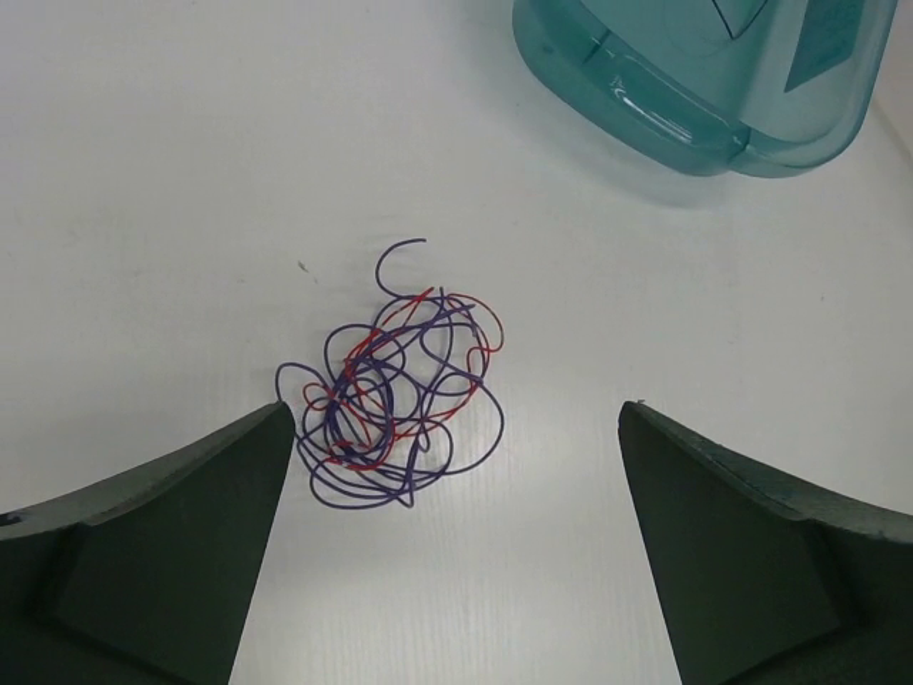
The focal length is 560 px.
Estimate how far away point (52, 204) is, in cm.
28.1
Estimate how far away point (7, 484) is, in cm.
25.7
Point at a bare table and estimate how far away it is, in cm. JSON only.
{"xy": [143, 171], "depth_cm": 29.6}
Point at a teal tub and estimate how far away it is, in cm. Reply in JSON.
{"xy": [713, 86], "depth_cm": 42.5}
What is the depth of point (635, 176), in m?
0.392
